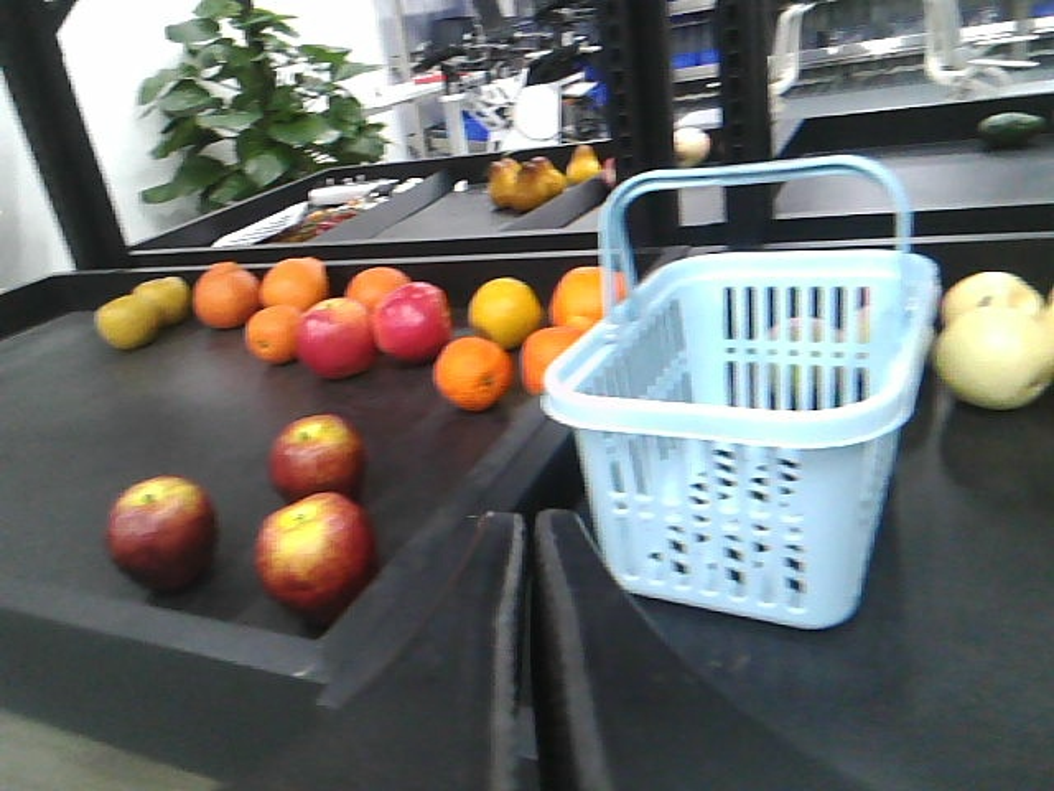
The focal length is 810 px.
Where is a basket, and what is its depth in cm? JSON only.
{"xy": [751, 427], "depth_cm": 40.5}
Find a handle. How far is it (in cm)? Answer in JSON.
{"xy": [616, 256], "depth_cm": 55.6}
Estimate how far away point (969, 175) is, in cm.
129.8
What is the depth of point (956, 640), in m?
0.453
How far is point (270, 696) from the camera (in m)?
0.425
